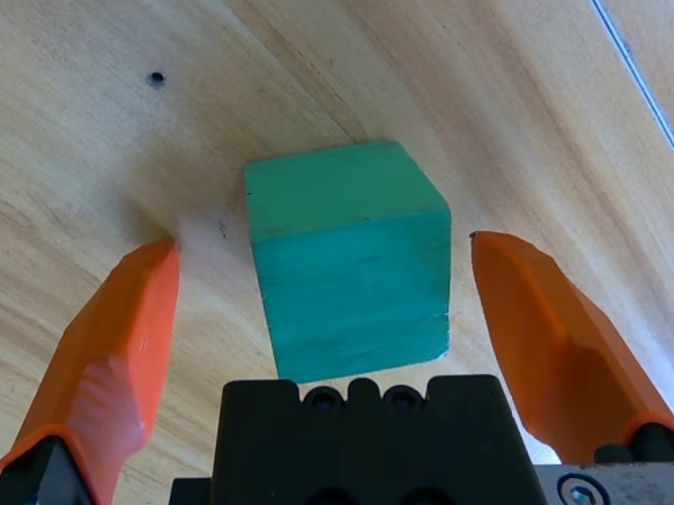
Q1. Do you know how wide the green cube is?
A1. 4.0 centimeters

Q2. What's the camera depth reading for the green cube?
A2. 10.7 centimeters

